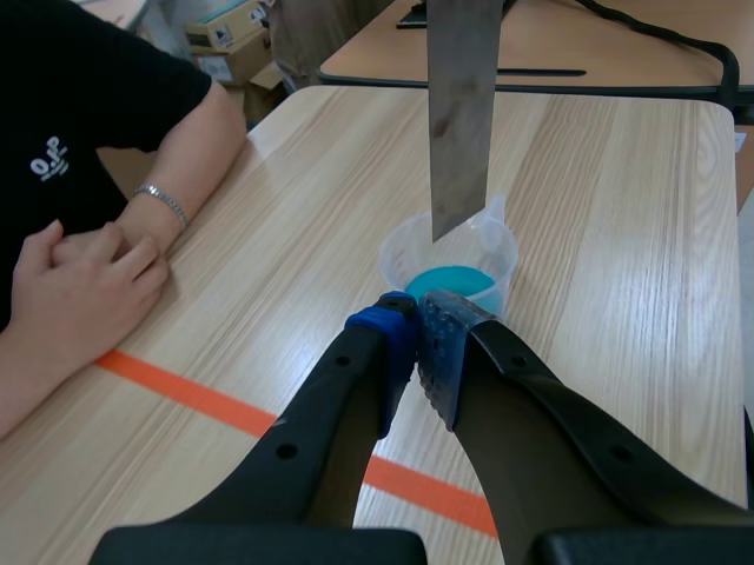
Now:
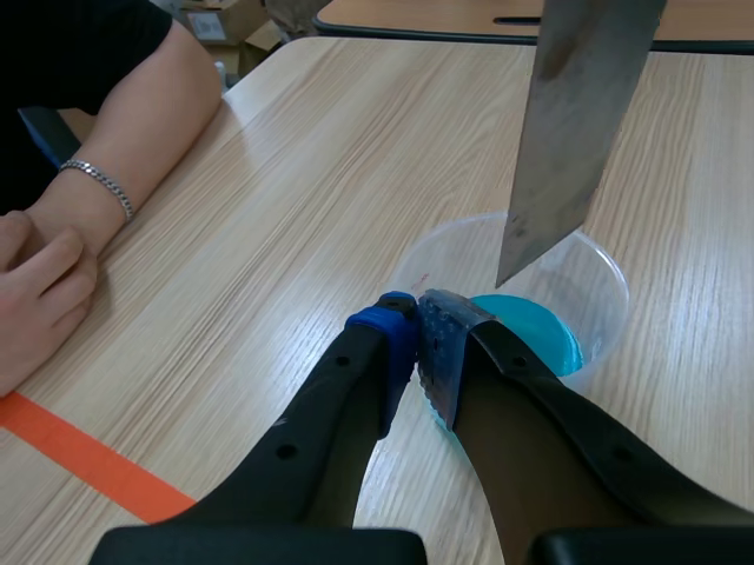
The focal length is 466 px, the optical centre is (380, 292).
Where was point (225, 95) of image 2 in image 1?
[249, 135]
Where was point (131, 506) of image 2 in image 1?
[208, 412]
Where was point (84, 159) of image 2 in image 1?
[152, 185]
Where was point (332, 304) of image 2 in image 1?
[340, 282]
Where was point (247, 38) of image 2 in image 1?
[252, 78]
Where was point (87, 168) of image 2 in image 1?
[155, 192]
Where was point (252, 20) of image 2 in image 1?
[256, 63]
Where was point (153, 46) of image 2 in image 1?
[198, 100]
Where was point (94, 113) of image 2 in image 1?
[149, 151]
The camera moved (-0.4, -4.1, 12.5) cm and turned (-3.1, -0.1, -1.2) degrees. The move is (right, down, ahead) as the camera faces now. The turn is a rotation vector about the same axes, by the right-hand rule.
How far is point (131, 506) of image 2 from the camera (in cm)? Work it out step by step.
In image 1: (208, 412)
Lens distortion: small
Corrected for the turn = (208, 412) rotated by (3.1, 0.1, 1.2) degrees = (209, 382)
Shift in y = 382 - 506 = -124 px
Pixels from centre = 382 - 292 = 90 px
Depth = (focal length × move down - pixels from centre × move ahead) / shift = (466 × (-4.1) - 90 × 12.5) / (-124) = (-1910.6 - 1125) / (-124) = -3035.6 / (-124) = 24.5 cm
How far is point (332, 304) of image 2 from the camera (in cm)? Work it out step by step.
In image 1: (340, 282)
Lens distortion: small
Corrected for the turn = (340, 282) rotated by (3.1, 0.1, 1.2) degrees = (341, 256)
Shift in y = 256 - 304 = -48 px
Pixels from centre = 256 - 292 = -36 px
Depth = (focal length × move down - pixels from centre × move ahead) / shift = (466 × (-4.1) - (-36) × 12.5) / (-48) = (-1910.6 - (-450)) / (-48) = -1460.6 / (-48) = 30.4 cm
